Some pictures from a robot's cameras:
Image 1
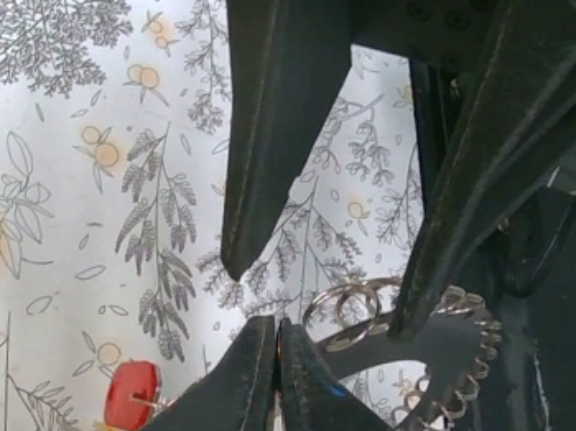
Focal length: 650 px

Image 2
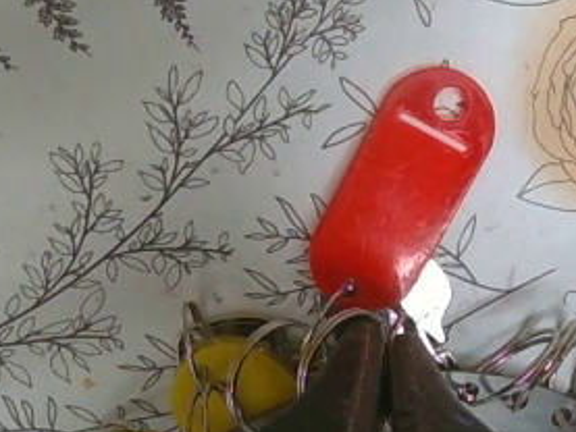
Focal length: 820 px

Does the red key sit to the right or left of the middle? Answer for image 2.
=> right
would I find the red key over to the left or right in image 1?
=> left
